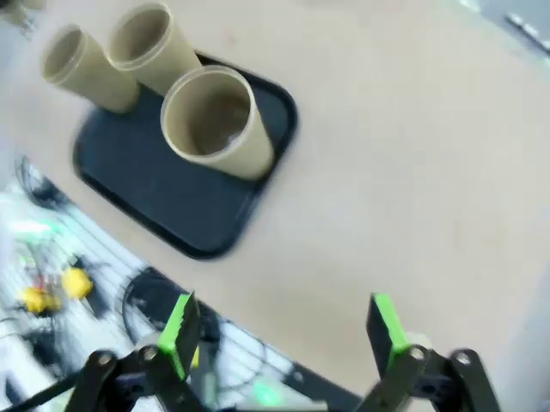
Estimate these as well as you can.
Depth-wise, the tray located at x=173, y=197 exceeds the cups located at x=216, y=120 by 8.1 centimeters.
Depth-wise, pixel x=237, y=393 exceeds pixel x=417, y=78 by 14.7 centimeters.
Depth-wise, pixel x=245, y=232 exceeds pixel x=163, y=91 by 6.5 centimeters.
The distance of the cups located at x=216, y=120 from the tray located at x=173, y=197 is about 14.2 centimeters.
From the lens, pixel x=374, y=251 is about 39.0 centimeters away.
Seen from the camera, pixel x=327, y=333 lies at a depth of 39.2 centimeters.
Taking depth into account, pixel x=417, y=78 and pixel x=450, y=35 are 11.9 centimeters apart.
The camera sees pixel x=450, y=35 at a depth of 38.6 centimeters.
